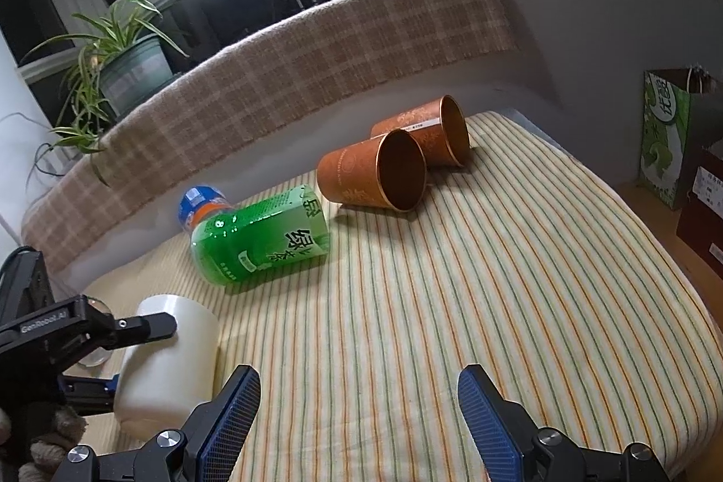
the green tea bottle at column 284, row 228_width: 5.7 cm
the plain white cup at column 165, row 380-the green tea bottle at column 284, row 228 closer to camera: The plain white cup
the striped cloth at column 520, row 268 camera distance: 21.4 cm
